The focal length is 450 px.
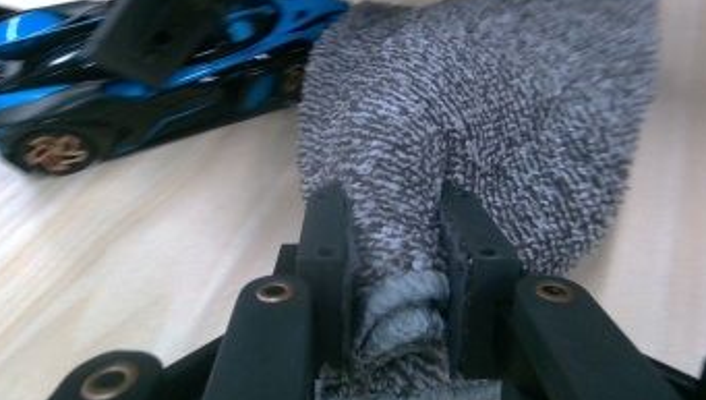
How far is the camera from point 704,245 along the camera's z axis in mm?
142

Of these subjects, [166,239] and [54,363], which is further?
[166,239]

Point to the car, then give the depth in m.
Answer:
(69, 117), 0.143 m

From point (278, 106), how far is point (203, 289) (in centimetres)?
7.6

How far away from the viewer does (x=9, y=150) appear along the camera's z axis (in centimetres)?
14.3

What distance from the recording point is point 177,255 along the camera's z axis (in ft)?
0.463

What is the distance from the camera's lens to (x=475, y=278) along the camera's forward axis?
7.6cm

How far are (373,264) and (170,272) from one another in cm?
8.0

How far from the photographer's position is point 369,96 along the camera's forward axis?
10.6 cm

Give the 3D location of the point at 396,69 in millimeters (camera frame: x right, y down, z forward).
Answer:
(11, -32, 110)

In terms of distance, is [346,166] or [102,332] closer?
[346,166]

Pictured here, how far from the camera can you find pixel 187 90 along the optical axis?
15.3 cm

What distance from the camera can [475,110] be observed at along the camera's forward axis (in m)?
0.103

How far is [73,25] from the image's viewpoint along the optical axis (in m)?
0.155

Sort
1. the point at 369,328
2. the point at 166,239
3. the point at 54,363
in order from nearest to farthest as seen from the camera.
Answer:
1. the point at 369,328
2. the point at 54,363
3. the point at 166,239

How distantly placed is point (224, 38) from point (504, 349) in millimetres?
141

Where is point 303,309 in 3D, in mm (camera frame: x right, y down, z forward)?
(-8, 16, 68)

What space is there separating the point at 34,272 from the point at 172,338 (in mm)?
53
